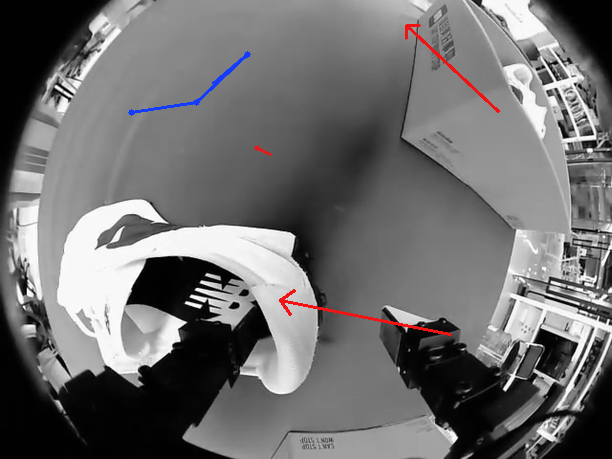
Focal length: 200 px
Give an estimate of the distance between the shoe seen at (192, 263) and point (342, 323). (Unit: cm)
15.1 centimeters
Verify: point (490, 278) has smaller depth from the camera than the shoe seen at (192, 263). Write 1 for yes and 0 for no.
0
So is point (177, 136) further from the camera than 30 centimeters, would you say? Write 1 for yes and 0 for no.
0
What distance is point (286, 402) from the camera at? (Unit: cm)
18.7 centimeters
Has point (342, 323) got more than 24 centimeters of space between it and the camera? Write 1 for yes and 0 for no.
0
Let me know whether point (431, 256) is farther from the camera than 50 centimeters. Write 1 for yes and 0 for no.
0
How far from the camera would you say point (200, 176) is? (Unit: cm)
15.4 centimeters
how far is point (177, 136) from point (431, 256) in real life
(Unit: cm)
30.5 centimeters
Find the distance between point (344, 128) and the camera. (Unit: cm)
17.7 centimeters
